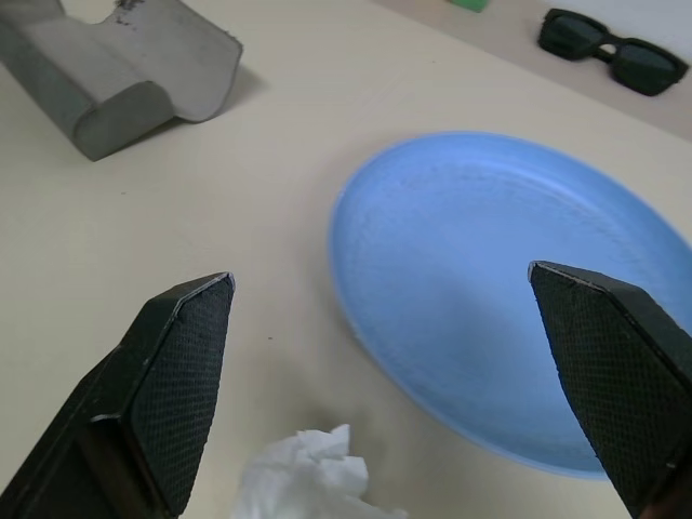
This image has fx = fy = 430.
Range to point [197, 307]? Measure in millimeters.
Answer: Around 80 millimeters
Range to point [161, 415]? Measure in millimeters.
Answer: Around 65 millimeters
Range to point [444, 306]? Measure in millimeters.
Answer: Around 203 millimeters
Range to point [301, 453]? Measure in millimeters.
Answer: Around 130 millimeters
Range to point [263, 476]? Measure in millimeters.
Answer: Around 128 millimeters
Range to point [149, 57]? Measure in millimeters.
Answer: Around 309 millimeters
